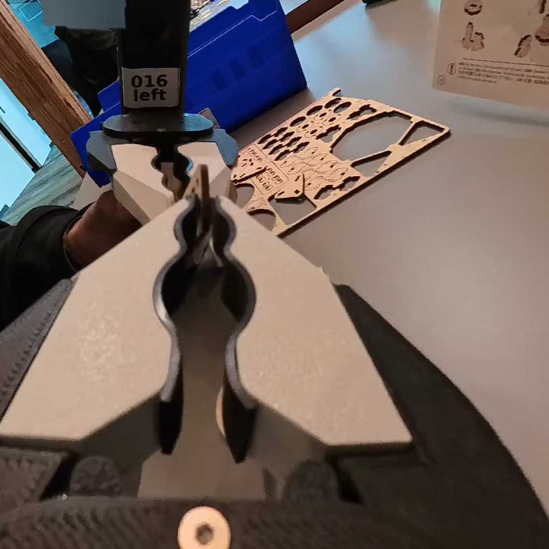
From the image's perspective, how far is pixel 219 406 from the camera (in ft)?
0.740

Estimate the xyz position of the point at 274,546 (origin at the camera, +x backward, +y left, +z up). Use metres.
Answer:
(-0.052, 0.001, -0.031)

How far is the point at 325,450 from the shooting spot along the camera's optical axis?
0.222 feet

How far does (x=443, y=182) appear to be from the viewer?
27.7 centimetres

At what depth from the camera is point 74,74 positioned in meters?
2.059

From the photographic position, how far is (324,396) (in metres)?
0.075

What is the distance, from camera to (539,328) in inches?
7.52

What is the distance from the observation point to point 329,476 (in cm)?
6.4

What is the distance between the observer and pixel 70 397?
2.65 inches

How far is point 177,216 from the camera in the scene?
0.378ft

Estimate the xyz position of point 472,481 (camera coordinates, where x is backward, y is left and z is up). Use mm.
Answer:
(-67, -26, -28)

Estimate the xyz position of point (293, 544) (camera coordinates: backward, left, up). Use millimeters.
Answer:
(-53, -1, -30)
